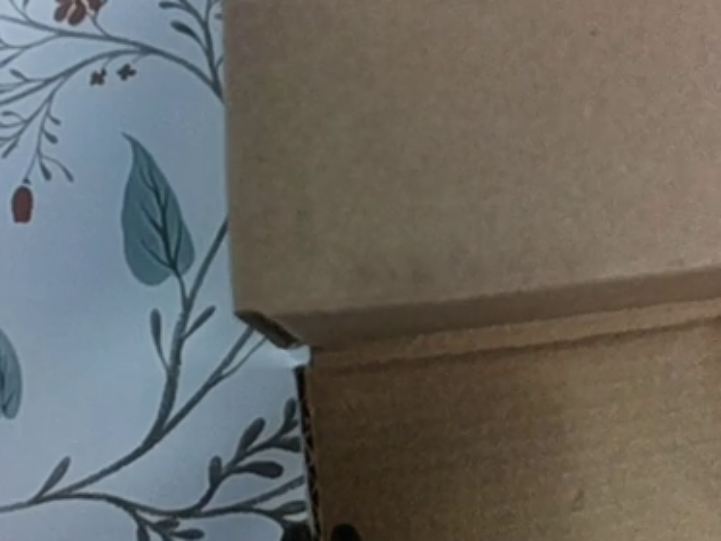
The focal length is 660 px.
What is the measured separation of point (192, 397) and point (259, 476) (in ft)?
0.065

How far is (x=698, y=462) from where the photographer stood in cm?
12.0

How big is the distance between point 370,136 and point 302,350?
2.58 inches

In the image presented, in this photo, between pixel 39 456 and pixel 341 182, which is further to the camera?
pixel 39 456

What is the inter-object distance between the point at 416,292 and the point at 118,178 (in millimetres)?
87

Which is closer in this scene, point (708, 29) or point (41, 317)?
point (708, 29)

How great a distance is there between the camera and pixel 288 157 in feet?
0.213

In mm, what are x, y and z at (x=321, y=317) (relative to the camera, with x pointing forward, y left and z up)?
(66, 4, -5)

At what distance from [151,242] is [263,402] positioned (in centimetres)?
3.9

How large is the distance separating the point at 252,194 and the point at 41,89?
0.096 metres

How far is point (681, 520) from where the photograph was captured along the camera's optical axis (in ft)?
0.388

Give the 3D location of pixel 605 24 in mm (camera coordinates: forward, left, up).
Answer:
(69, -29, 28)

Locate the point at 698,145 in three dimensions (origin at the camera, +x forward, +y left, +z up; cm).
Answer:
(6.6, -3.8, 1.3)

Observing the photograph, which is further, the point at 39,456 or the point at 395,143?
the point at 39,456

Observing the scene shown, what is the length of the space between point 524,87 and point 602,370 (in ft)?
0.249

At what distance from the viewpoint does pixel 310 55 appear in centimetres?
6.7

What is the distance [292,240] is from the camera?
6.4 centimetres

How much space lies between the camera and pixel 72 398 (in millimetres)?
120

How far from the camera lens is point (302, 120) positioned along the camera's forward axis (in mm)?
66

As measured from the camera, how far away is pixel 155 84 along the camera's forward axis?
0.132 metres

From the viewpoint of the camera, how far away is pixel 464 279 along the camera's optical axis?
6.3cm
